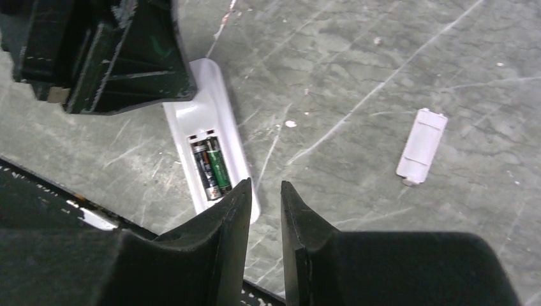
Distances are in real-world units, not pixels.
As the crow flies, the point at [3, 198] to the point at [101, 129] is 0.103 m.
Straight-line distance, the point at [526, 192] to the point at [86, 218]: 0.365 m.
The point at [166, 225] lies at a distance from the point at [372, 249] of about 0.230 m.
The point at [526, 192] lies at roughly 0.222 m from the camera.
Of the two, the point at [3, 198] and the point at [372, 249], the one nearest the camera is the point at [372, 249].
